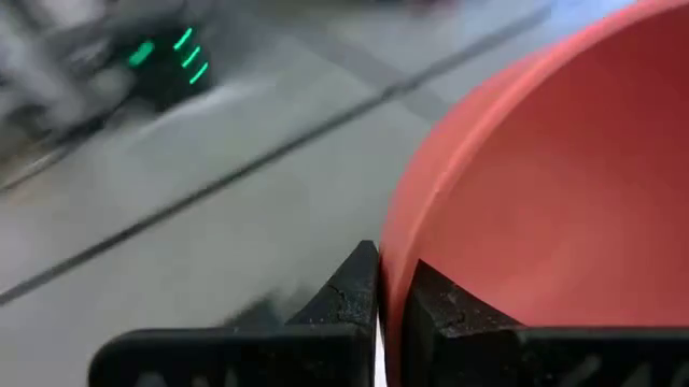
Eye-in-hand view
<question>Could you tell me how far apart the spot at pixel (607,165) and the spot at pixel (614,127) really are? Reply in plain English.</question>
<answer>As the crow flies, the spot at pixel (607,165) to the spot at pixel (614,127) is 1.5 centimeters.</answer>
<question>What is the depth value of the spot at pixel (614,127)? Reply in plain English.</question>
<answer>The depth at the spot at pixel (614,127) is 11.9 centimeters.</answer>
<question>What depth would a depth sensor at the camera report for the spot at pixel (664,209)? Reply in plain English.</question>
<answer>The depth at the spot at pixel (664,209) is 13.1 centimeters.</answer>
